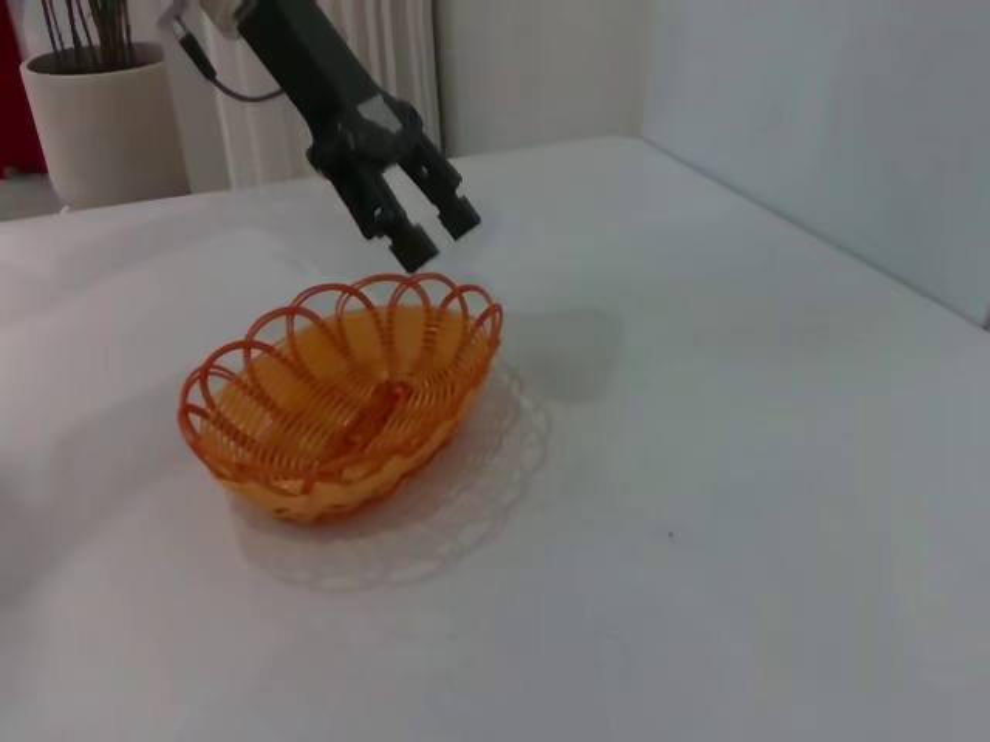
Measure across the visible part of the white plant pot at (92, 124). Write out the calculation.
Physical size ≈ 27.0 cm
Edge pixels: (41, 139), (173, 112)
Apparent size = √((173 - 41)² + (139 - 112)²) = 135 px
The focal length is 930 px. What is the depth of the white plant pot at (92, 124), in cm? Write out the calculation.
Depth = focal length × physical size / apparent size = 930 × 27.0 / 135 = 186.0 cm
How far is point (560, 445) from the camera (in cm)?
44.4
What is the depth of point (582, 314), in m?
0.562
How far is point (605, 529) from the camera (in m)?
0.392
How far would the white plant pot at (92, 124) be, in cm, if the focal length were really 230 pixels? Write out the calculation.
Depth = focal length × physical size / apparent size = 230 × 27.0 / 135 = 46.0 cm
